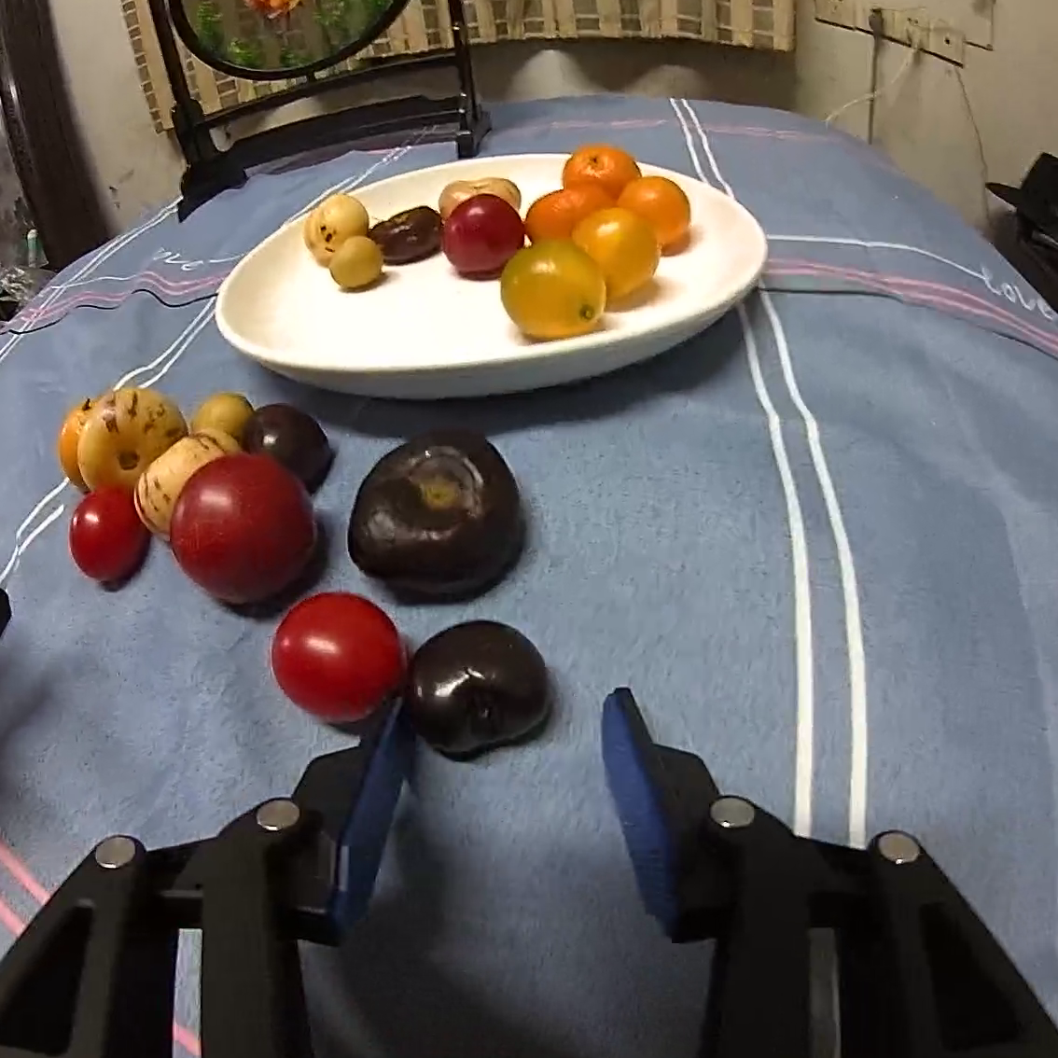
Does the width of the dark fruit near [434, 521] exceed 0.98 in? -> yes
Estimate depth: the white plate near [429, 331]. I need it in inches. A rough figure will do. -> roughly 9 in
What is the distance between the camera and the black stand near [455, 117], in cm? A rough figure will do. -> roughly 47 cm
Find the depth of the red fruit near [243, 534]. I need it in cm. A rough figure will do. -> roughly 13 cm
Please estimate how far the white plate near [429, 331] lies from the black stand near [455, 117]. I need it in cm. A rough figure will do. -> roughly 44 cm
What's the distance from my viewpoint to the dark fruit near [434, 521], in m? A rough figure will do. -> roughly 0.14 m
